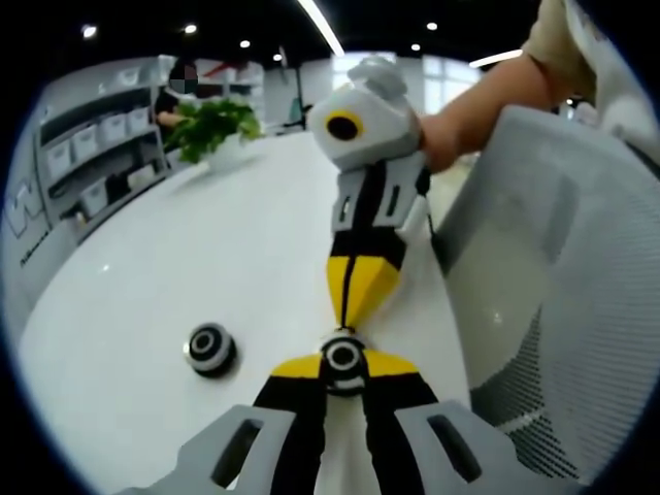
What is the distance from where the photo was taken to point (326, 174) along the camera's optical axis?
48.2cm

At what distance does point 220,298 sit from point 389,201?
176 mm

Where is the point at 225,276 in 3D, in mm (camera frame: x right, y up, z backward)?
(-123, -26, -215)

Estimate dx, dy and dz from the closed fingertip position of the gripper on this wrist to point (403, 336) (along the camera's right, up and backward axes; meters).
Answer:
(0.045, -0.003, -0.033)

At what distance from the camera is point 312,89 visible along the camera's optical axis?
3785 mm

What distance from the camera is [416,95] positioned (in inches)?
142.38

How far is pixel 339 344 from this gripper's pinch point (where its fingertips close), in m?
0.012

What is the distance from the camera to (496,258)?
0.169 meters

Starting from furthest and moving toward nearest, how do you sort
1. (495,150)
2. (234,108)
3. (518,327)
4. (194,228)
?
(234,108) > (194,228) > (495,150) > (518,327)

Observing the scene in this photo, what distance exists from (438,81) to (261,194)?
5213 mm

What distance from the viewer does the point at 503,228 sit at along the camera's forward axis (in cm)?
16.4

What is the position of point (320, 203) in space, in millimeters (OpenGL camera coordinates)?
(-29, 80, -347)

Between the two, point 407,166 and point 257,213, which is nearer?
point 407,166

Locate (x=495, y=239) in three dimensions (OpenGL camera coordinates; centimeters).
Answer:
(15.3, 1.3, -17.3)

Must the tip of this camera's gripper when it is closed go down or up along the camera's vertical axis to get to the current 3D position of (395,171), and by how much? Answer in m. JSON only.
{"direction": "up", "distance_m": 0.117}

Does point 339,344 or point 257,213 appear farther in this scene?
point 257,213

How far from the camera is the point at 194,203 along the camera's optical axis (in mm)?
438

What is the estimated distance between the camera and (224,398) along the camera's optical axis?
0.111 meters

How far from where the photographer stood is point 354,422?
101 mm

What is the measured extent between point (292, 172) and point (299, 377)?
52.5 centimetres

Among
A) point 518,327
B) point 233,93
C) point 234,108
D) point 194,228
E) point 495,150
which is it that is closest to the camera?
point 518,327

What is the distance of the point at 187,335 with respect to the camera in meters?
0.152

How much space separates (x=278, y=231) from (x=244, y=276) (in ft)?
0.294

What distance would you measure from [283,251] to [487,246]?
22.2cm

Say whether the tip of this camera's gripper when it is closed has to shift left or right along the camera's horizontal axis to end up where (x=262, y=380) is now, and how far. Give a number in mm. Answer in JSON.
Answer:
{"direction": "left", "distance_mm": 56}

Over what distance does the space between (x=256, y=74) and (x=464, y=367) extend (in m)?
4.851

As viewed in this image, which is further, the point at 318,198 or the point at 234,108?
the point at 234,108
